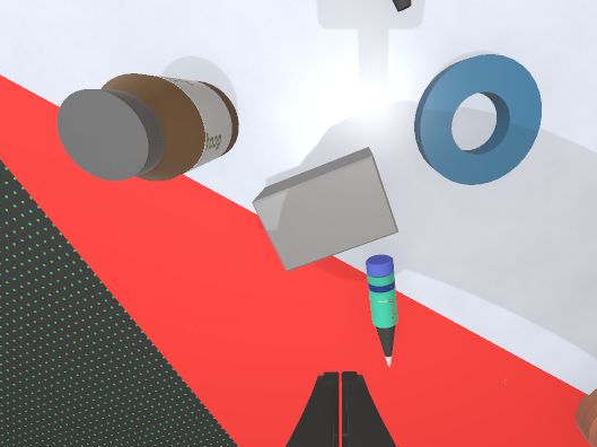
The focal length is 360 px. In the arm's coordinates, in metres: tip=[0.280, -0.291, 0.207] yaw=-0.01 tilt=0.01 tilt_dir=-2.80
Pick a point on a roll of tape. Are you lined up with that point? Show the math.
Roll of tape: at (508, 131)
Spot straight below the gripper: (342, 252)
Error right in the picture ≈ 0.093 m
Error up in the picture ≈ 0.081 m
Picture right, in the arm's axes = (cos(yaw), sin(yaw)) = (cos(-0.01), sin(-0.01)) = (1.000, -0.010)
Picture up, in the arm's axes = (-sin(yaw), cos(yaw)) = (0.010, 1.000)
Move = error right * picture right + error up * picture up = 0.093 * (1.000, -0.010) + 0.081 * (0.010, 1.000) = (0.094, 0.080) m
New position = tip + move = (0.280, -0.291) + (0.094, 0.080) = (0.374, -0.211) m
Length of the move = sqrt(0.094^2 + 0.080^2) = 0.123 m
Lined up (within 0.02 m)? 0.123 >= 0.02, so no
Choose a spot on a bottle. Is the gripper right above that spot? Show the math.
Bottle: at (147, 126)
Spot straight below the gripper: (342, 252)
Error right in the picture ≈ -0.067 m
Error up in the picture ≈ 0.086 m
Picture right, in the arm's axes = (cos(yaw), sin(yaw)) = (cos(-0.01), sin(-0.01)) = (1.000, -0.010)
Picture up, in the arm's axes = (-sin(yaw), cos(yaw)) = (0.010, 1.000)
Move = error right * picture right + error up * picture up = -0.067 * (1.000, -0.010) + 0.086 * (0.010, 1.000) = (-0.066, 0.087) m
New position = tip + move = (0.280, -0.291) + (-0.066, 0.087) = (0.214, -0.204) m
Length of the move = sqrt((-0.066)^2 + 0.087^2) = 0.109 m
Lined up (within 0.02 m)? 0.109 >= 0.02, so no
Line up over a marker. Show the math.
Marker: at (383, 299)
Spot straight below the gripper: (342, 252)
Error right in the picture ≈ 0.028 m
Error up in the picture ≈ -0.027 m
Picture right, in the arm's axes = (cos(yaw), sin(yaw)) = (cos(-0.01), sin(-0.01)) = (1.000, -0.010)
Picture up, in the arm's axes = (-sin(yaw), cos(yaw)) = (0.010, 1.000)
Move = error right * picture right + error up * picture up = 0.028 * (1.000, -0.010) + (-0.027) * (0.010, 1.000) = (0.028, -0.027) m
New position = tip + move = (0.280, -0.291) + (0.028, -0.027) = (0.308, -0.318) m
Length of the move = sqrt(0.028^2 + (-0.027)^2) = 0.039 m
Lined up to begin with (within 0.02 m)? 0.039 >= 0.02, so no
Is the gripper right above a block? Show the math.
Block: at (326, 210)
Spot straight below the gripper: (342, 252)
Error right in the picture ≈ -0.007 m
Error up in the picture ≈ 0.041 m
Picture right, in the arm's axes = (cos(yaw), sin(yaw)) = (cos(-0.01), sin(-0.01)) = (1.000, -0.010)
Picture up, in the arm's axes = (-sin(yaw), cos(yaw)) = (0.010, 1.000)
Move = error right * picture right + error up * picture up = -0.007 * (1.000, -0.010) + 0.041 * (0.010, 1.000) = (-0.007, 0.041) m
New position = tip + move = (0.280, -0.291) + (-0.007, 0.041) = (0.273, -0.250) m
Length of the move = sqrt((-0.007)^2 + 0.041^2) = 0.042 m
Lined up (within 0.02 m)? 0.042 >= 0.02, so no
